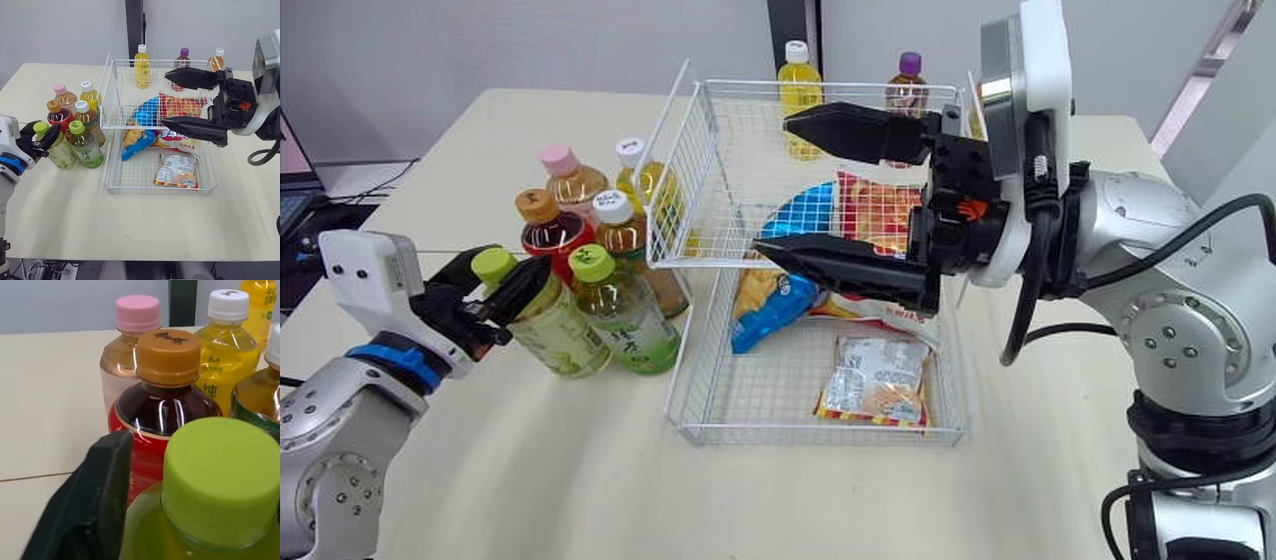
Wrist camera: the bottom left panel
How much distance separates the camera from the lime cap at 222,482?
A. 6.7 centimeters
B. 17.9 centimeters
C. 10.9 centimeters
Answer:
A
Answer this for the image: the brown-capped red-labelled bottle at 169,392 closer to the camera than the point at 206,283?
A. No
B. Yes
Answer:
B
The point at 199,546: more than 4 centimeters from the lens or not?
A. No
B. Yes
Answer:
B
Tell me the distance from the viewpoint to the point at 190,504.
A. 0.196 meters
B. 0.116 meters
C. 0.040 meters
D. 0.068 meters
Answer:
D
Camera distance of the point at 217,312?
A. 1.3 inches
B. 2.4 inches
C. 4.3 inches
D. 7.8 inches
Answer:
D
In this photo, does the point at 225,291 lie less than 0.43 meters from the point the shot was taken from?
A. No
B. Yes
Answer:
B
